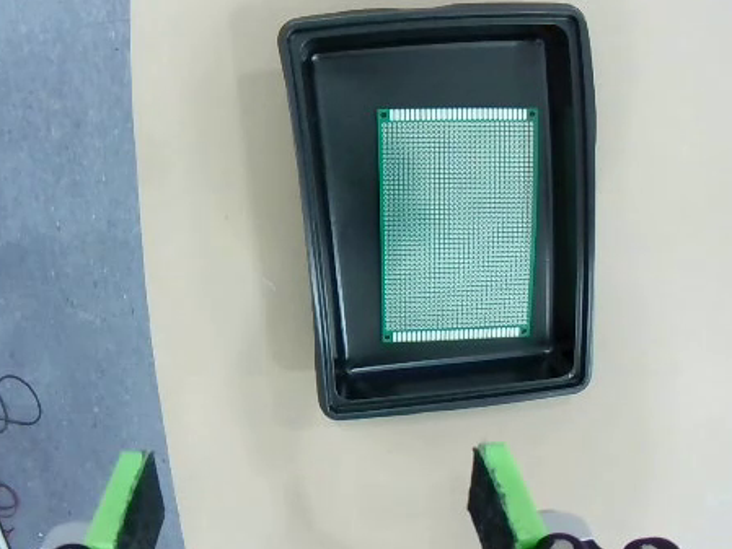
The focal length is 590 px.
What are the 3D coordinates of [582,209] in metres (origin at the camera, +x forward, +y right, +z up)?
(0.264, 0.103, 0.031)

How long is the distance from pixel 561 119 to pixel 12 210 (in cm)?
123.3

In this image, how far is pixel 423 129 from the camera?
0.275 meters

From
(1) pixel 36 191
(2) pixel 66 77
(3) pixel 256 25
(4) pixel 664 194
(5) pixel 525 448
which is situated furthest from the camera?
(1) pixel 36 191

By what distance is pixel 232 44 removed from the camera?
0.859ft

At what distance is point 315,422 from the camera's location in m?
0.321

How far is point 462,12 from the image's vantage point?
233 millimetres

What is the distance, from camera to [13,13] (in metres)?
1.004

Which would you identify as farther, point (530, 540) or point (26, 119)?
point (26, 119)

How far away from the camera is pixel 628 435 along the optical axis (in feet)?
1.095

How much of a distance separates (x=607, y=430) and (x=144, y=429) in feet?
3.943

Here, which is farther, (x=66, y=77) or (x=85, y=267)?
(x=85, y=267)

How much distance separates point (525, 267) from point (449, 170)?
65 millimetres

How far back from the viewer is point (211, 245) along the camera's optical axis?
290 millimetres

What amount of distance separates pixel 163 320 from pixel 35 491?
4.697 ft

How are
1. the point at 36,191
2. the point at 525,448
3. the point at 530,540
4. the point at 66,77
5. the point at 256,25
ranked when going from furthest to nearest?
the point at 36,191
the point at 66,77
the point at 525,448
the point at 256,25
the point at 530,540

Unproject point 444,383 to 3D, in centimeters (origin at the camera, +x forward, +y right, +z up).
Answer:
(29.5, 4.0, -5.6)

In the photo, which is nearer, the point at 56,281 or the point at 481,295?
the point at 481,295

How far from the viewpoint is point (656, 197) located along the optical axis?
291 mm

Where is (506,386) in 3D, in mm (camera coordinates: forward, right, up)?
(288, 71, -56)

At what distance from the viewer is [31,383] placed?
125.4 centimetres

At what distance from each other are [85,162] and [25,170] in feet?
0.505

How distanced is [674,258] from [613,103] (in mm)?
94
